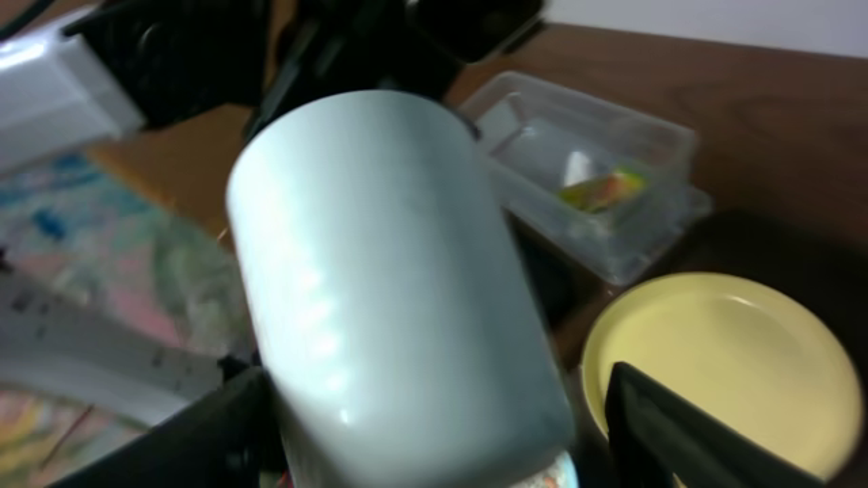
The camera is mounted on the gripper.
The plate near (719,336), left or right of the fingertips, and how much? Measure in cm. Format: JSON Positive means right. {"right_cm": 24.7}
what's the forward distance to the plate near (719,336) from the fingertips along the tool axis
Measure in cm. Format: JSON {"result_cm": 23.7}
